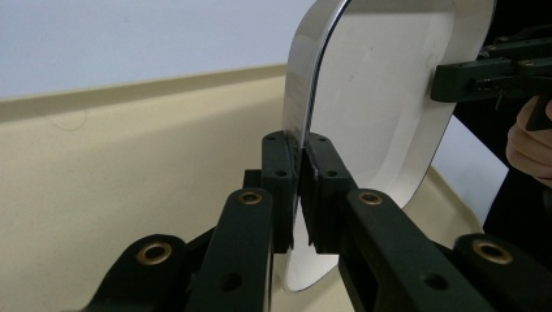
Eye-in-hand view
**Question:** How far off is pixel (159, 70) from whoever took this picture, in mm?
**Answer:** about 226 mm

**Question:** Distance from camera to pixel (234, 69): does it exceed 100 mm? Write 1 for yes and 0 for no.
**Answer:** 1

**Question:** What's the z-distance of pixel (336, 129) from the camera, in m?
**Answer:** about 0.160 m

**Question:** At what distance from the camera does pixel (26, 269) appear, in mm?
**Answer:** about 125 mm

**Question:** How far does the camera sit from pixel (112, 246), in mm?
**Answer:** about 145 mm

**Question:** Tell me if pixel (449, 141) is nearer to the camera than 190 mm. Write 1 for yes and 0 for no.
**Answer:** 0

